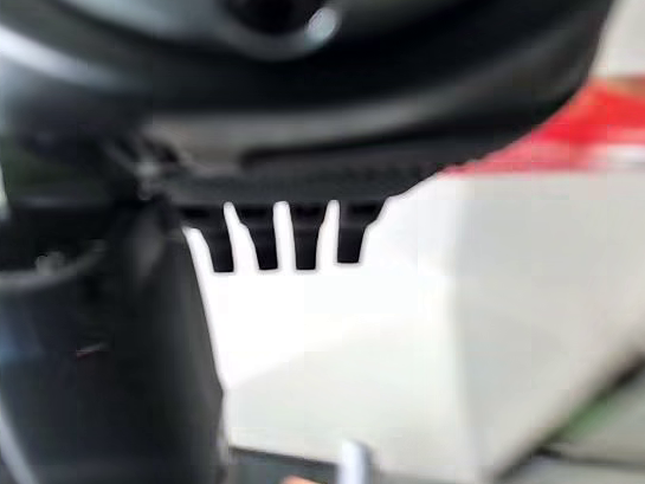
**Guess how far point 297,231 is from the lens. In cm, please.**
The depth is 14.9 cm.

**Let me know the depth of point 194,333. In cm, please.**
It's 6.6 cm away.

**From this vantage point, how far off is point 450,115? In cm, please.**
About 5.5 cm.

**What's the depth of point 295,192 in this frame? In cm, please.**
About 7.5 cm.

